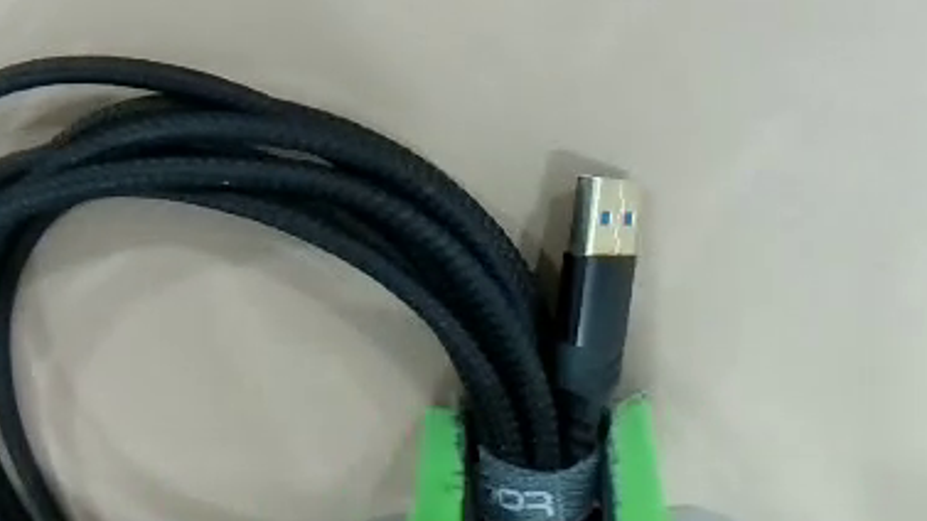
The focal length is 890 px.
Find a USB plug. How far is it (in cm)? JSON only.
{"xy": [598, 261], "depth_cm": 13.2}
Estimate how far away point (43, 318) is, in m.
0.144
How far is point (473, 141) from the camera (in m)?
0.138
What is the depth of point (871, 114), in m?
0.140
